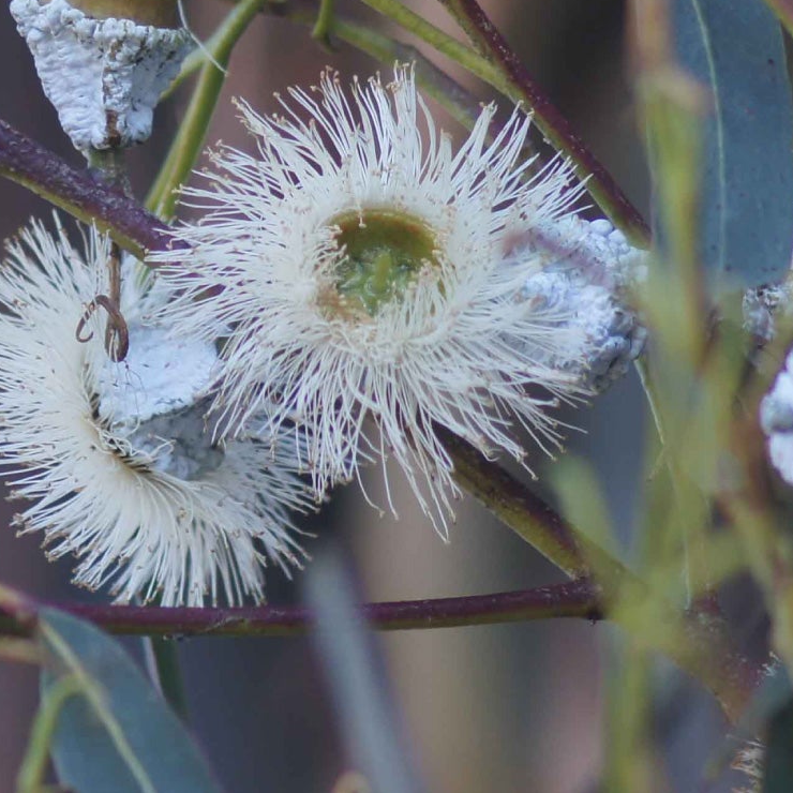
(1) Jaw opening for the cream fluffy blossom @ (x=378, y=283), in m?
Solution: 0.048 m
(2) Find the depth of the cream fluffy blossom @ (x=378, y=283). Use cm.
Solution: 24.8 cm
